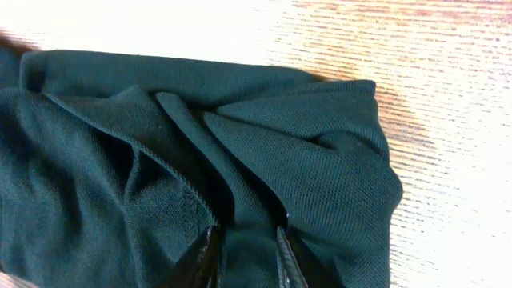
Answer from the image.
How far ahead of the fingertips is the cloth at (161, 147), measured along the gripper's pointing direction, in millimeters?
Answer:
23 mm
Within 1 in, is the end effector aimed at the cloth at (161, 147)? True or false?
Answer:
false
